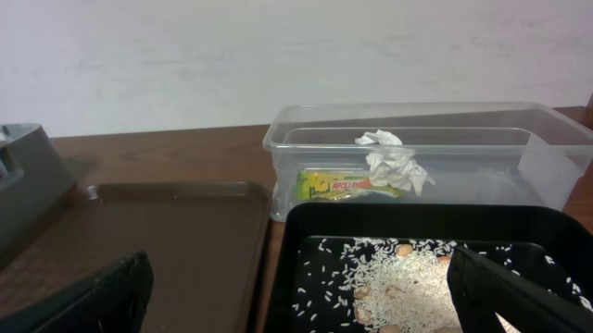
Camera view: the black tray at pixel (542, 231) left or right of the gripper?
right
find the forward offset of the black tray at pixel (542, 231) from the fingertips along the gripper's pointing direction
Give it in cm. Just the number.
17.2
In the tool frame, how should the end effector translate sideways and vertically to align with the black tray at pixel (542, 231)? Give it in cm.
24.6 to the right, 11.2 down
